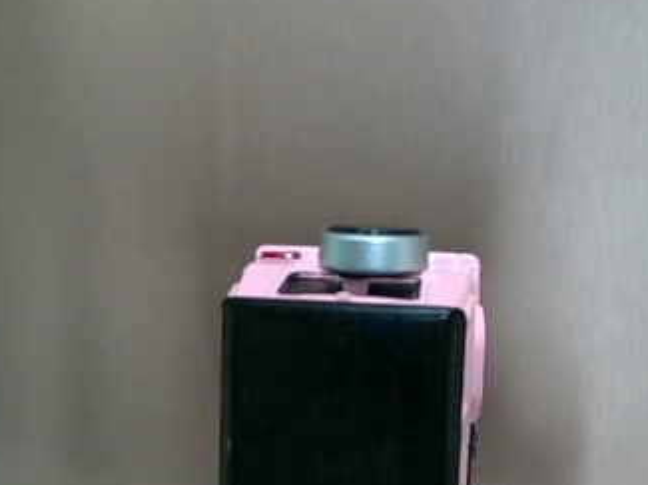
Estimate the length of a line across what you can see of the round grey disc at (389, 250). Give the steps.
True span ≈ 1.9 cm
Endpoints: (322, 250), (427, 250)
Span in the image = 427 - 322 = 105 px
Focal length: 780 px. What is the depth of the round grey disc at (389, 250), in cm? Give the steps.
Depth = focal length · true span / span in the image = 780 · 1.9 / 105 = 14.1 cm
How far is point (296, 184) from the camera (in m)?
0.178
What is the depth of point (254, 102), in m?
0.177
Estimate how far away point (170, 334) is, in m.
0.184
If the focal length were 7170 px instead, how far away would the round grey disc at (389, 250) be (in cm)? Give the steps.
Depth = focal length · true span / span in the image = 7170 · 1.9 / 105 = 129.7 cm
